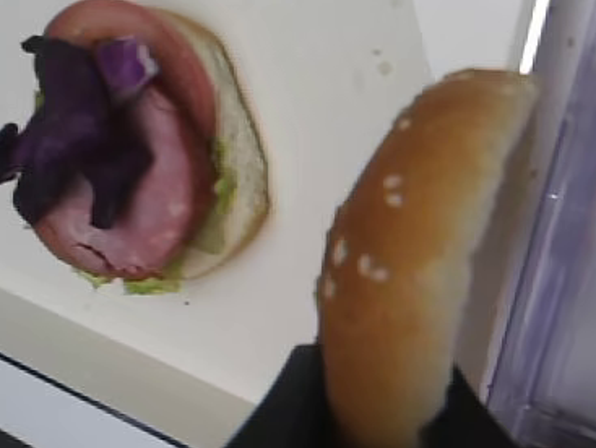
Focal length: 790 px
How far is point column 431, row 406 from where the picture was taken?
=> 9.5 cm.
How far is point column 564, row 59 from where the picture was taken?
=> 20.5 cm.
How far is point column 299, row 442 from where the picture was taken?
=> 8.9 cm.
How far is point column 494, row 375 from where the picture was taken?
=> 23.9 cm.
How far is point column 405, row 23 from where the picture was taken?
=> 22.4 cm.
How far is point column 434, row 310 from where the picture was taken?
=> 9.0 cm.
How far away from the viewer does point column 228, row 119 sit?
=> The camera is 24.6 cm from point column 228, row 119.
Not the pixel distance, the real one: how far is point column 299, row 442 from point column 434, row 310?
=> About 2.1 cm.
